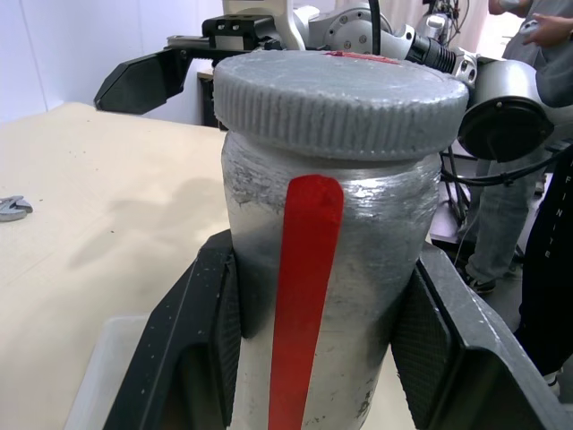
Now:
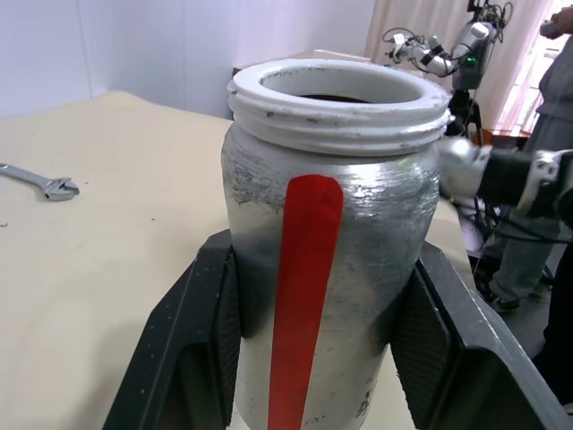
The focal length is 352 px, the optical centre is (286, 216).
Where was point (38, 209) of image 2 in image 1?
out of view
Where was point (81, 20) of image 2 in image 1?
[27, 30]
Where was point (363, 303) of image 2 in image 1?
on the gripper
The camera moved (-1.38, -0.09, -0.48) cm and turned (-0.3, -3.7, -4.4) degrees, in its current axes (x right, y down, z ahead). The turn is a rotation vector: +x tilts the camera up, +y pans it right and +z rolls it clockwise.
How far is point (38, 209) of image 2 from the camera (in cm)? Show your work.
Match in image 1: out of view, so can't triangulate
Depth ≈ 40.5 cm
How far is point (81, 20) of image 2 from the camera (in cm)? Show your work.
Match in image 1: (27, 30)
Lens distortion: too large to triangulate
Depth ≈ 70.7 cm
